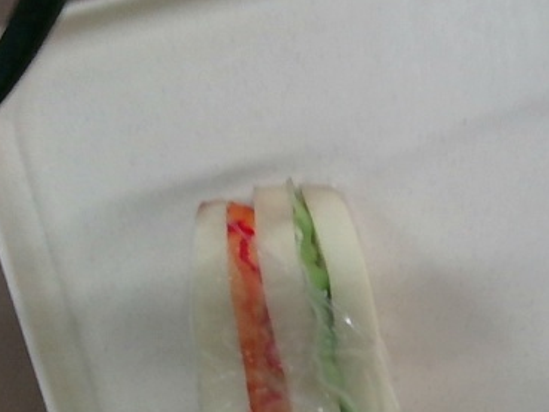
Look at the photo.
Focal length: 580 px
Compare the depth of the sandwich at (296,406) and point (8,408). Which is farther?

Point (8,408).

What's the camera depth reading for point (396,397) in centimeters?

19.0 centimeters.

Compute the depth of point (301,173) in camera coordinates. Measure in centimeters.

19.3 centimeters.

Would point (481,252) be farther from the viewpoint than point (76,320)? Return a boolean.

False

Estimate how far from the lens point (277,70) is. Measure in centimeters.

19.3 centimeters.

